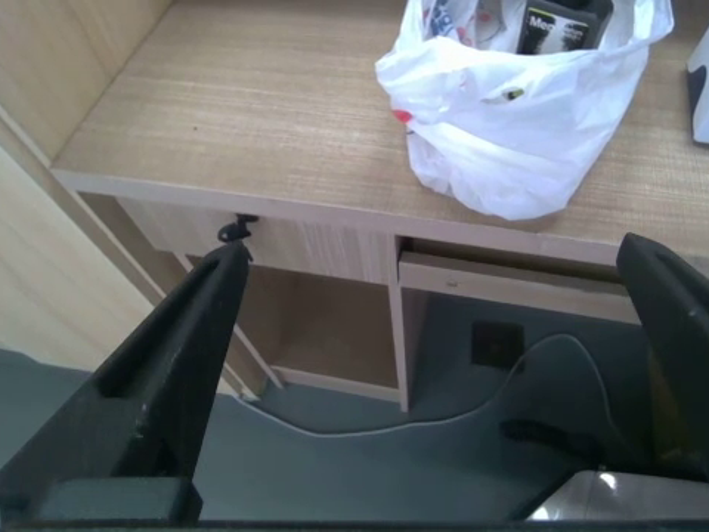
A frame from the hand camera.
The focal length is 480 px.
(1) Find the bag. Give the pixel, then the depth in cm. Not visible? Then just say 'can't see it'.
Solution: (519, 104), 27 centimetres
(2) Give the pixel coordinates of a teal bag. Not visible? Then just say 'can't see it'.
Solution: can't see it
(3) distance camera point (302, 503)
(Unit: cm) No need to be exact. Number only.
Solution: 87
